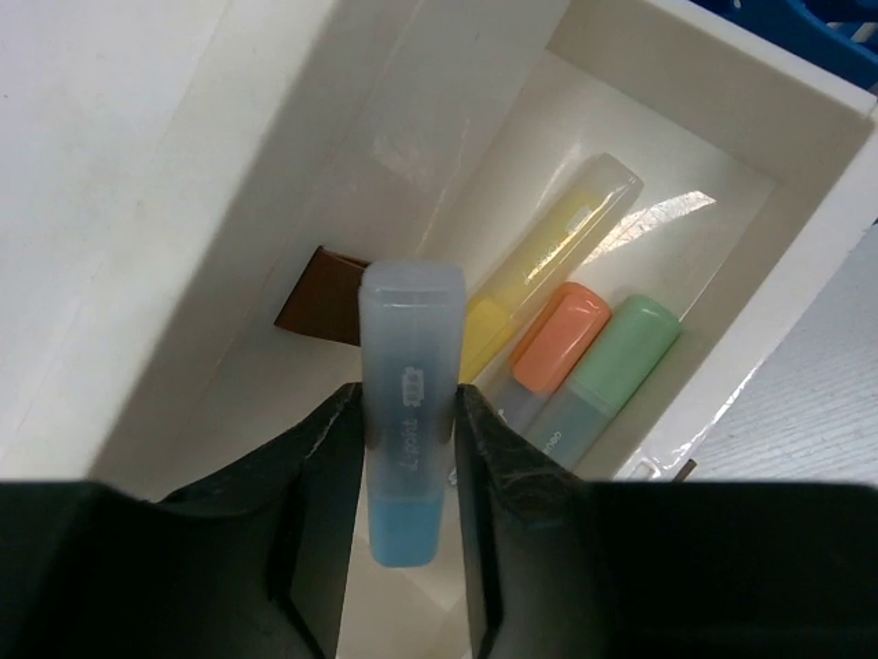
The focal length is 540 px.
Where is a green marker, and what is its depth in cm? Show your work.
Position in the image: (624, 350)
Edge pixels: (580, 361), (627, 398)
Span in pixels = √((627 - 580)² + (398 - 361)²) = 60 px
Real span ≈ 2.2 cm
Depth = focal length · real span / span in pixels = 540 · 2.2 / 60 = 19.8 cm
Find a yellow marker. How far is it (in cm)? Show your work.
Position in the image: (549, 253)
Edge pixels: (514, 249), (558, 286)
Span in pixels = √((558 - 514)² + (286 - 249)²) = 57 px
Real span ≈ 2.4 cm
Depth = focal length · real span / span in pixels = 540 · 2.4 / 57 = 22.7 cm
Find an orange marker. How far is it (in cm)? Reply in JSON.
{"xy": [561, 337], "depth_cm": 21.3}
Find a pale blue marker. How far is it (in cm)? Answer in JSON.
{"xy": [408, 413], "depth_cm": 12.9}
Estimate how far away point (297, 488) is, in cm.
7.7
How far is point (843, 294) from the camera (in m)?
0.270
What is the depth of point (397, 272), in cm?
11.6
